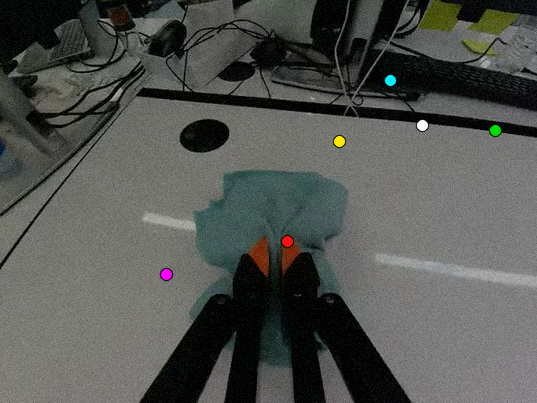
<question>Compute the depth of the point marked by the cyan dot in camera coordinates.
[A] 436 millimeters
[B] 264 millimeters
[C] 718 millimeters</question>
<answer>[A]</answer>
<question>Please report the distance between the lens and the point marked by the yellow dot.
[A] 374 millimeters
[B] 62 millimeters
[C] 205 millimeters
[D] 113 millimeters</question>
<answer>[A]</answer>
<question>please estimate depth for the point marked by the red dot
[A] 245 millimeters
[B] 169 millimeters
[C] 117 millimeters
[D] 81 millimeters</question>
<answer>[B]</answer>
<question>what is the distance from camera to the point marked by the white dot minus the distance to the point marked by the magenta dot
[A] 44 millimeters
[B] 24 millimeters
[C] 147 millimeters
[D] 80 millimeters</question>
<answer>[C]</answer>
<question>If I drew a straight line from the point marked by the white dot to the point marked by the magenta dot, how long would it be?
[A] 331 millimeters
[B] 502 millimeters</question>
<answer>[B]</answer>
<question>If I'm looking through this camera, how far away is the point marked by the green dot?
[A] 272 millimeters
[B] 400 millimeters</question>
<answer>[B]</answer>
